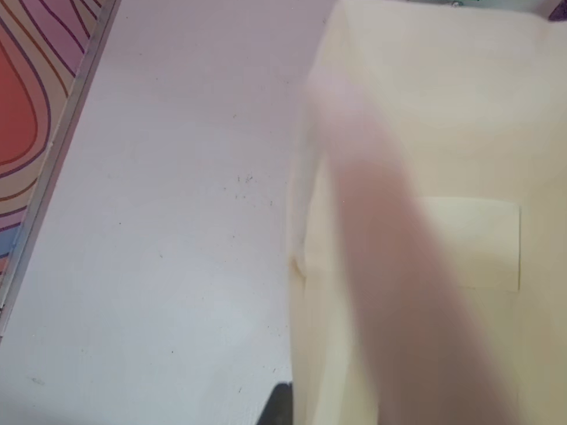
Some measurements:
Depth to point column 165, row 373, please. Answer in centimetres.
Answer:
37.1 centimetres from the camera.
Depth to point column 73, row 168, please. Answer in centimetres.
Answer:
41.8 centimetres from the camera.
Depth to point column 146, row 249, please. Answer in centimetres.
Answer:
39.2 centimetres from the camera.
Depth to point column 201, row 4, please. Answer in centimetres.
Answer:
42.0 centimetres from the camera.
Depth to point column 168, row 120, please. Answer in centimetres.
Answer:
40.7 centimetres from the camera.
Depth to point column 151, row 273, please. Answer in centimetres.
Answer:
38.7 centimetres from the camera.
